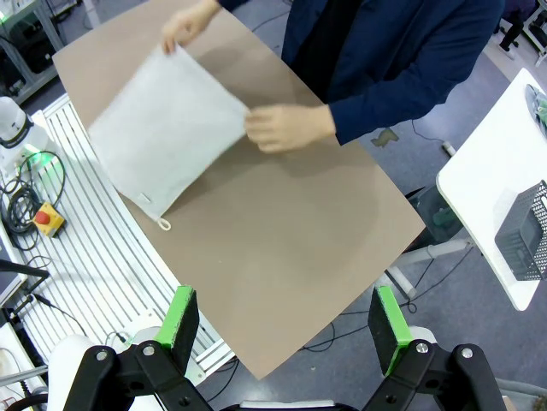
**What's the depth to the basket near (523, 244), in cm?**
71.4

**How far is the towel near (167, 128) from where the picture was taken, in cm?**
63.2

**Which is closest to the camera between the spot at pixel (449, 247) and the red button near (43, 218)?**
red button near (43, 218)

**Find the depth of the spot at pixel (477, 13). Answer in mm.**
425

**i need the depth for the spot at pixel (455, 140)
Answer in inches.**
79.1

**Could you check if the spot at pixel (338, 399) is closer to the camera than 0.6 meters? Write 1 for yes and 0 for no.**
0

